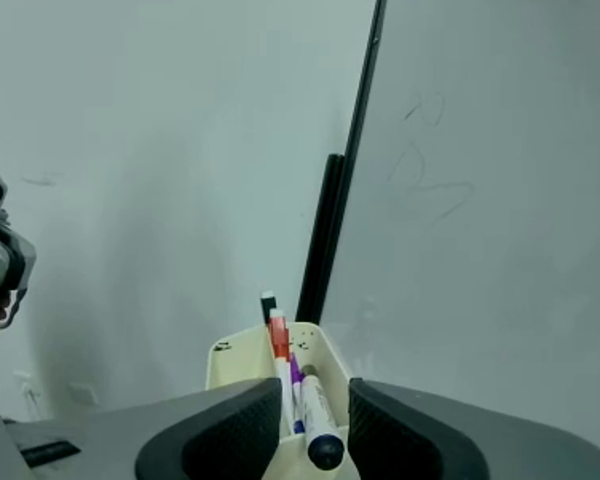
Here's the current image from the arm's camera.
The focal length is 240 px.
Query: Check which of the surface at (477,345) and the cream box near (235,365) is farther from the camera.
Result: cream box near (235,365)
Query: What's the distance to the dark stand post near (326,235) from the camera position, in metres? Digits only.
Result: 0.232
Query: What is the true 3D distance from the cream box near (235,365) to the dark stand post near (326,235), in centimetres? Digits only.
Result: 15.5
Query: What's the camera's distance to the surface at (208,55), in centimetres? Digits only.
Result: 51.1
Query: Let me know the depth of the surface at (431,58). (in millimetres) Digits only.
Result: 119
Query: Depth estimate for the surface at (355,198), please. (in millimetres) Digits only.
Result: 198
